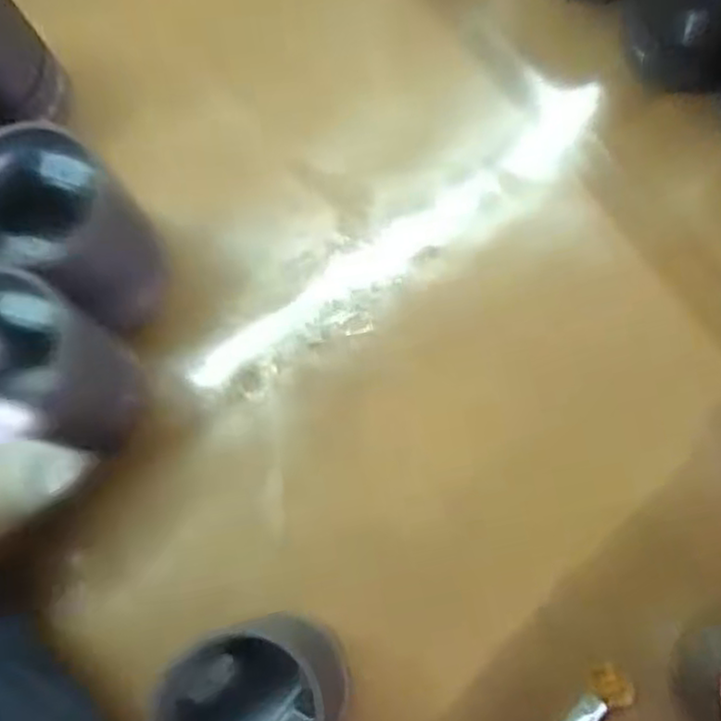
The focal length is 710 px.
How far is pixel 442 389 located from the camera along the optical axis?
0.498 metres

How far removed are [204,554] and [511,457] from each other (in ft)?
0.715

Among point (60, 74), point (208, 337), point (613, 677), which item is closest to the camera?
point (613, 677)

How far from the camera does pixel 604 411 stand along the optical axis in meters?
0.470

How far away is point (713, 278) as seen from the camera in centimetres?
49.9

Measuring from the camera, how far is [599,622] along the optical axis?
440 millimetres

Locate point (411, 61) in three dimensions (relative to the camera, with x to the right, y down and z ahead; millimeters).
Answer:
(43, -230, 584)

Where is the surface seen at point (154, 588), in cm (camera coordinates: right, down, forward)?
(-13.4, 15.1, 47.1)

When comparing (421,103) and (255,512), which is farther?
(421,103)

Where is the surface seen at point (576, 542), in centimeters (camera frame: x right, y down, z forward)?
(14.5, 12.2, 45.6)

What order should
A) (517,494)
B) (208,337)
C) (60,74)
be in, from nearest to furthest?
(517,494), (208,337), (60,74)

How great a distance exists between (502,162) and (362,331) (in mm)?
167

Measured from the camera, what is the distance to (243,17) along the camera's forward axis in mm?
604

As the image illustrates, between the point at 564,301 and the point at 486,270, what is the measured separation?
61 mm

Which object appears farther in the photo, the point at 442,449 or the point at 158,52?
the point at 158,52

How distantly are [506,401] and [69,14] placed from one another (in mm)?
467

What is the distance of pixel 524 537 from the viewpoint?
46.6 cm

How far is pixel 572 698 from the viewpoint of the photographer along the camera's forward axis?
0.428 meters

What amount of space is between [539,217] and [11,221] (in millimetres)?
349

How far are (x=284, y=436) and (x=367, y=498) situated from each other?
74mm

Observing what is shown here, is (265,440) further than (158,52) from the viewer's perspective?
No

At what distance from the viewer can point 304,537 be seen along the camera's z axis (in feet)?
1.598

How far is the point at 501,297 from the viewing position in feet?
1.666
